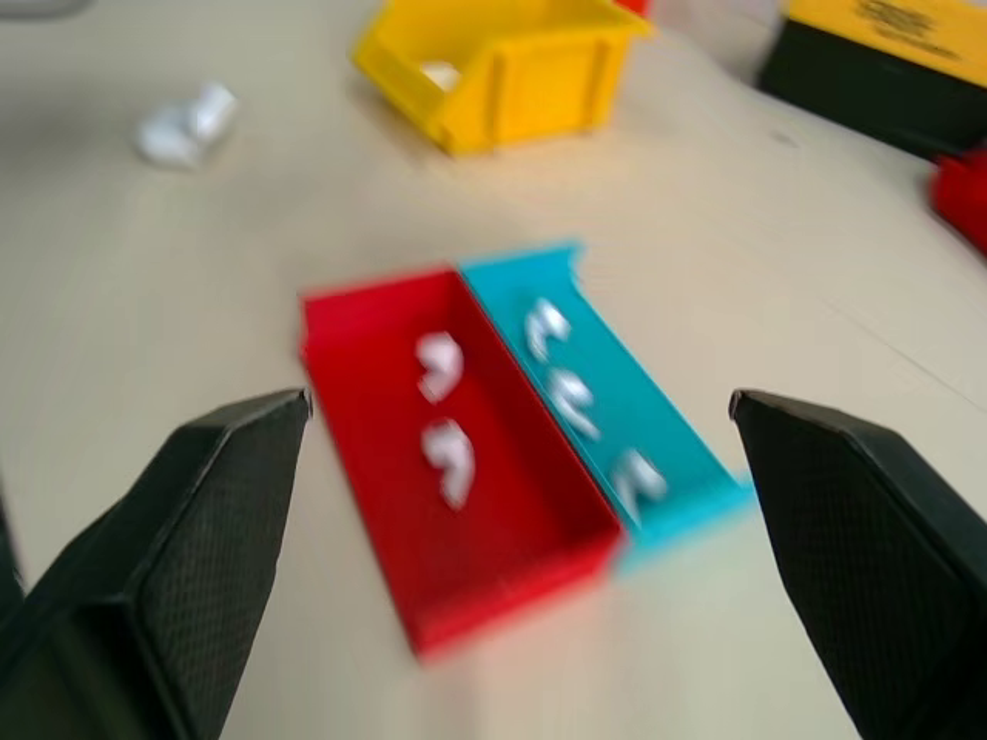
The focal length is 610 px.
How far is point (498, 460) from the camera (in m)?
0.25
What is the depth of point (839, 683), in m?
0.07
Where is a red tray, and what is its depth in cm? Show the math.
Pixel: (535, 531)
Opposite edges: (352, 482), (539, 405)
Apparent span = √((539 - 352)² + (482 - 405)²) = 202 px
True span ≈ 7.9 cm
Depth = focal length × true span / apparent span = 610 × 7.9 / 202 = 23.9 cm
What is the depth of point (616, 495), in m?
0.21
